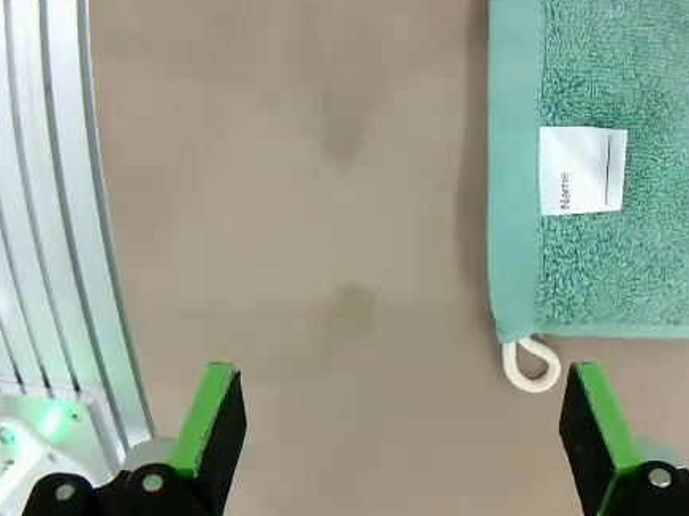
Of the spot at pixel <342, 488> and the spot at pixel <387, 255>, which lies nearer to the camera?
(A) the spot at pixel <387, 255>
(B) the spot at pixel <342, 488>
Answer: A
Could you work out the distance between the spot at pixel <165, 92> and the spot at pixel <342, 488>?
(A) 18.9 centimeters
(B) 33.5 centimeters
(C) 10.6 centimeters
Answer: A
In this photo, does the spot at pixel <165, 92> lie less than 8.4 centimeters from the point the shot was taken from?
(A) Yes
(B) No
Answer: B
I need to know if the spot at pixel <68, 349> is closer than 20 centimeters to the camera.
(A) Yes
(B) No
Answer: B
